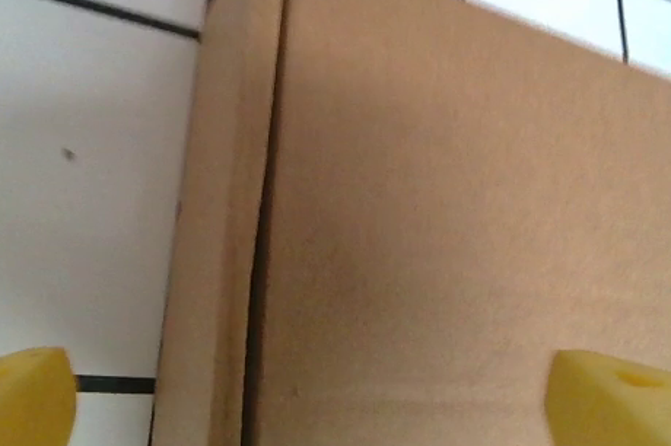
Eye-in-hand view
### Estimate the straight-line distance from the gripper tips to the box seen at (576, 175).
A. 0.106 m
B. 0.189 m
A. 0.106 m

